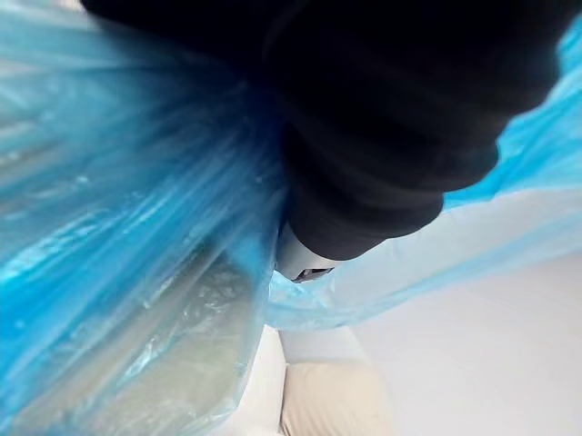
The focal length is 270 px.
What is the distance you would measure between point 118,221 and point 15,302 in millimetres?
39

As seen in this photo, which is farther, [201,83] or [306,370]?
[306,370]

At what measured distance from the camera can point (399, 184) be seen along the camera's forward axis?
7.5cm

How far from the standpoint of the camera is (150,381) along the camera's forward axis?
0.431 feet

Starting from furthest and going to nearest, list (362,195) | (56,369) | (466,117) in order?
(56,369)
(362,195)
(466,117)

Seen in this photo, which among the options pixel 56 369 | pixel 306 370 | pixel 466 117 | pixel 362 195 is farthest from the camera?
pixel 306 370

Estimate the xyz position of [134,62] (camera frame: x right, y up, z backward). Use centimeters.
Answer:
(-5.3, 5.3, -8.9)

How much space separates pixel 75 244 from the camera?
94mm

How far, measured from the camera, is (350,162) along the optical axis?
7.4 cm

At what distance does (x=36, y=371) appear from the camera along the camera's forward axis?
0.343 feet

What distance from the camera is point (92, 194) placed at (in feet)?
0.308

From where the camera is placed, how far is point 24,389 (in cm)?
9.7

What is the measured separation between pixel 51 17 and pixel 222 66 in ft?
0.165

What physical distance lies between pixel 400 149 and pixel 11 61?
113 millimetres

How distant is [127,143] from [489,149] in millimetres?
111

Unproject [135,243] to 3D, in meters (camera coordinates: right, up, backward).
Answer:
(-0.071, -0.007, -0.120)

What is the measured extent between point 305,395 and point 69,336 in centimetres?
92.8

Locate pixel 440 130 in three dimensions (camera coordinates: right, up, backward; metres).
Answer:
(0.033, 0.023, -0.064)

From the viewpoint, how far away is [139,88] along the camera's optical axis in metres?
0.092

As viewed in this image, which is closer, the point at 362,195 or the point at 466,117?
the point at 466,117

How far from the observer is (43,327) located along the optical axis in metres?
0.110

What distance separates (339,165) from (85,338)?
0.424ft
